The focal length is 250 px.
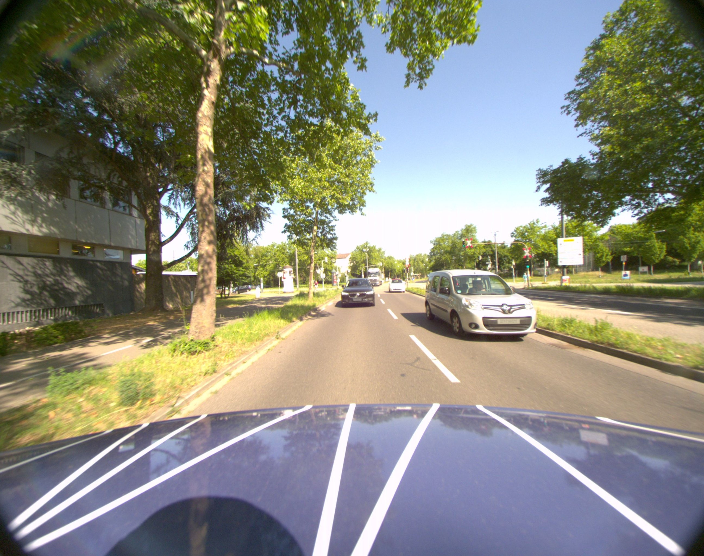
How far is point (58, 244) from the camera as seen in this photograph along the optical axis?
36.5 feet

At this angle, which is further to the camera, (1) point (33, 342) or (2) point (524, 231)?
(2) point (524, 231)

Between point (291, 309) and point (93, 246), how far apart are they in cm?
1028

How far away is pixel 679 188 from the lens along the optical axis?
15765 mm

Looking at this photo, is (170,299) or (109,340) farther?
(170,299)

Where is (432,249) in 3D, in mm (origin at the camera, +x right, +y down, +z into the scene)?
(23808, -9396, 74017)

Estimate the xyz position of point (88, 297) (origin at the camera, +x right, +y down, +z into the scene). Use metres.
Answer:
(-13.05, 0.80, 12.19)

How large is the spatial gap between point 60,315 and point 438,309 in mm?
16174

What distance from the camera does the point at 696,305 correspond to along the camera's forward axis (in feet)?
40.3

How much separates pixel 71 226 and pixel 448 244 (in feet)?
254

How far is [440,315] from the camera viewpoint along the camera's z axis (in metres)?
7.55

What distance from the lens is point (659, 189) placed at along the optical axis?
1628 cm

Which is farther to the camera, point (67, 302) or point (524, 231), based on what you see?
point (524, 231)

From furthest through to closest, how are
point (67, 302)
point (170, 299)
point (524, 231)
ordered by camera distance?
1. point (524, 231)
2. point (170, 299)
3. point (67, 302)

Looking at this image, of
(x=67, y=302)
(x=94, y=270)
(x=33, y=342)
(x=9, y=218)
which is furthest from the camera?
(x=94, y=270)

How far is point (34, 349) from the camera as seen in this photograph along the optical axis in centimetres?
634

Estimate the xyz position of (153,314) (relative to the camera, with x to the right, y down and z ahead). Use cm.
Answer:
(-1004, 171, 1240)

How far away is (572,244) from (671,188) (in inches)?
339

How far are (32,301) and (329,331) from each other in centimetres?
1253

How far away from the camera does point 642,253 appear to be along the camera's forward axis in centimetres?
4331

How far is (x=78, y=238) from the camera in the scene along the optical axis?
1145 cm

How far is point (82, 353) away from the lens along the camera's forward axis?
6.40 m

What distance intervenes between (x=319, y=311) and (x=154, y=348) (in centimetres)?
750
